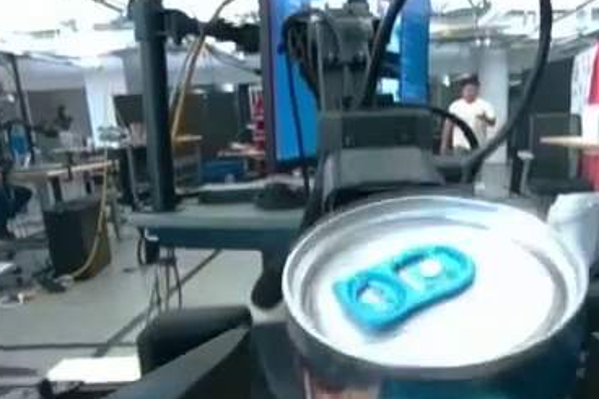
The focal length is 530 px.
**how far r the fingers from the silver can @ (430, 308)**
1.5 centimeters

